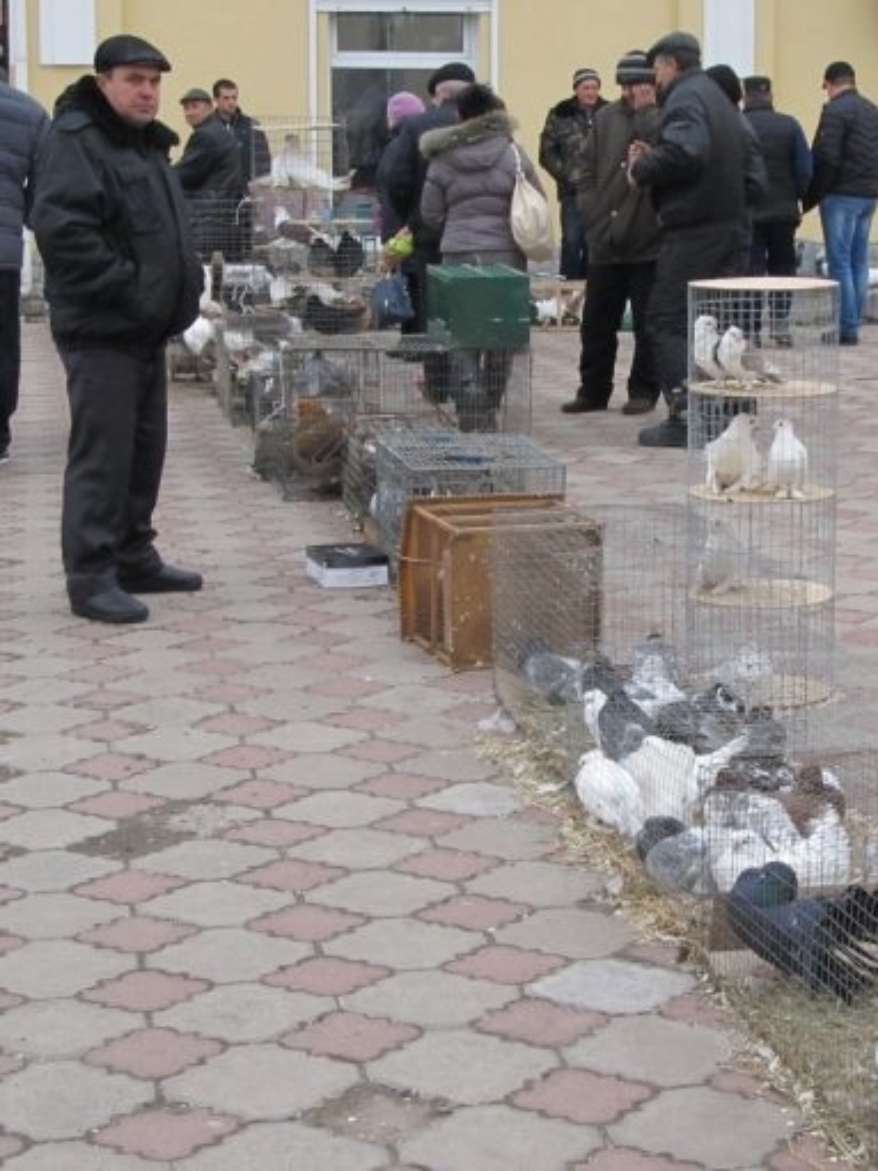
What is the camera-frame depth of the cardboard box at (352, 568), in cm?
741.8
